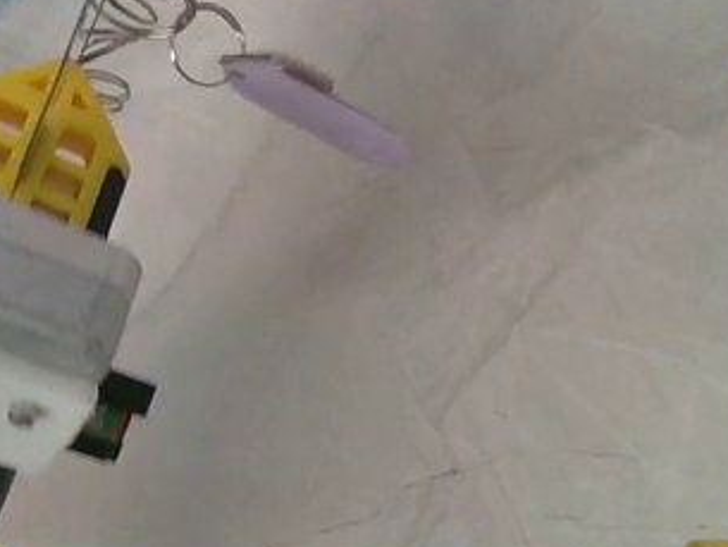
Need depth of the spot at pixel (459, 426) from the camera. (Unit: mm) Answer: 286
Work out how far the spot at pixel (516, 407) is from the camera's viewpoint. (Unit: mm) Answer: 271
If you stretched a string from the spot at pixel (318, 337) straight to the spot at pixel (134, 249), how long would it be, in mm? Answer: 177
I want to know how far the spot at pixel (134, 249) is from the camera. (Unit: mm) Answer: 490
In the actual world, the spot at pixel (485, 51) is how far from the spot at pixel (27, 514), in mm? Answer: 368
